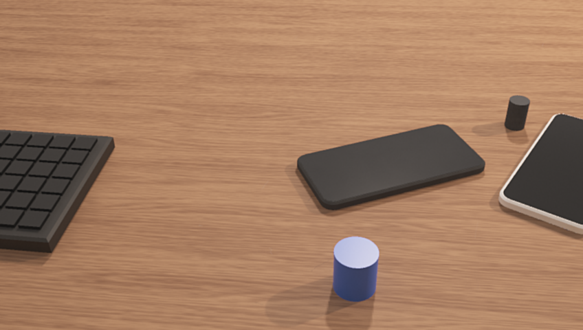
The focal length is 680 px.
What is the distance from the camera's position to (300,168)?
538mm

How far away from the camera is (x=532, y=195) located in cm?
50.2

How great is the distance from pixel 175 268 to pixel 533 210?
0.849 feet

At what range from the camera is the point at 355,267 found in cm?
41.4

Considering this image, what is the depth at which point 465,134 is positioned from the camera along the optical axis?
0.58m

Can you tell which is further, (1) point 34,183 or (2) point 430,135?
(2) point 430,135

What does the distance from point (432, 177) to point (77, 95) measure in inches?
13.64

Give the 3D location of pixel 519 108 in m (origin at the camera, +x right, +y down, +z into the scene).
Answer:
(0.193, -0.048, 0.573)

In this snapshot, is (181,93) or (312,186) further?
(181,93)

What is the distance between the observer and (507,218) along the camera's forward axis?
1.620ft

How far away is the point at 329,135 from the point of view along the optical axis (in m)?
0.58

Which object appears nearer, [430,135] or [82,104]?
[430,135]

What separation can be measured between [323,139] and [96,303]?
0.24 m

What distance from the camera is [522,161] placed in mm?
539

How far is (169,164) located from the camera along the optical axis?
554mm

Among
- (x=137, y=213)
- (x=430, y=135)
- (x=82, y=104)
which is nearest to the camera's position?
(x=137, y=213)

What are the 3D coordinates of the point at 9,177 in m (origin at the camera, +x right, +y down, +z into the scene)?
(-0.214, 0.010, 0.515)

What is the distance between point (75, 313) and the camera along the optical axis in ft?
1.40

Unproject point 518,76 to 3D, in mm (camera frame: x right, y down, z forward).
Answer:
(223, -87, 664)

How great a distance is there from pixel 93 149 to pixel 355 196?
0.709ft

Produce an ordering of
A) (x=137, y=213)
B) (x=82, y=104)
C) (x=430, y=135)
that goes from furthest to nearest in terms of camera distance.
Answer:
(x=82, y=104), (x=430, y=135), (x=137, y=213)

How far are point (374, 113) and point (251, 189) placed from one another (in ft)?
0.50

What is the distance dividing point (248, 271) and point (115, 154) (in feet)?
0.60
